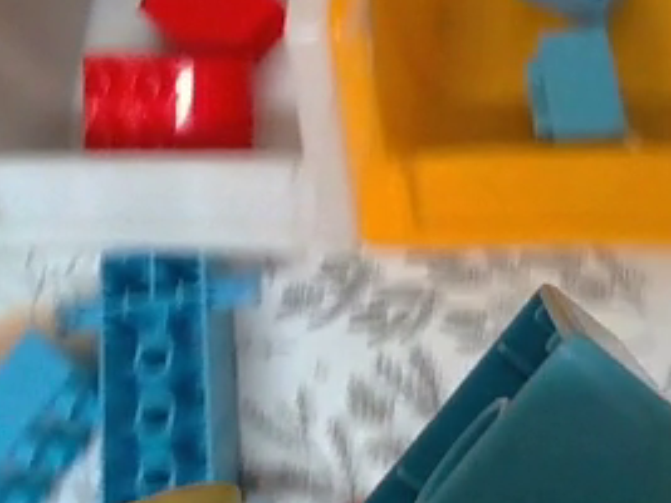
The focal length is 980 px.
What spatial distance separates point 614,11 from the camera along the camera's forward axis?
290 mm

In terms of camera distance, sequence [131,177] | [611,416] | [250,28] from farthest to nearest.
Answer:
[250,28] > [131,177] > [611,416]

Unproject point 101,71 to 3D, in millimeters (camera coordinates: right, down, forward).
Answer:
(-69, -54, 295)

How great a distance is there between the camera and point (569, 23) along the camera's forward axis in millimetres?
292

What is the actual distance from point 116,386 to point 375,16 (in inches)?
4.88

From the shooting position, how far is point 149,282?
0.937 feet

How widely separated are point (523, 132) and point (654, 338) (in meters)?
0.070

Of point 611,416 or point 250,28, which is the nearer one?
point 611,416

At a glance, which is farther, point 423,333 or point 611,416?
point 423,333

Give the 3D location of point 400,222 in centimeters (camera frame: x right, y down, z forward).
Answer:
(1.7, -0.8, 25.4)

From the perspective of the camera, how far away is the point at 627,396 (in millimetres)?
73

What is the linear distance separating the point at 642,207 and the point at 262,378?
120 mm

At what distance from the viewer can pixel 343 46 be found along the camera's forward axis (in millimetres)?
230

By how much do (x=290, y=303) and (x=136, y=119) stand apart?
71mm

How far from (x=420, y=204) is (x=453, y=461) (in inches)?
6.91

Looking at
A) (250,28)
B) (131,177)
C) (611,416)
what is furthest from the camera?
(250,28)

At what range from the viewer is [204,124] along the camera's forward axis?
29.3 cm

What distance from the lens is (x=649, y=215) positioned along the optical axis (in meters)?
0.239

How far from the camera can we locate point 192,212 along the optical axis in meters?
0.271

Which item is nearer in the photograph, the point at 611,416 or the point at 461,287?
the point at 611,416

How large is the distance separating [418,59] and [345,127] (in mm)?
44

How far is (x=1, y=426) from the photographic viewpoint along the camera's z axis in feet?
0.897

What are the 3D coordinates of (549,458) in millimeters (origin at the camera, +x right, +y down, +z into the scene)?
(16, 15, 72)
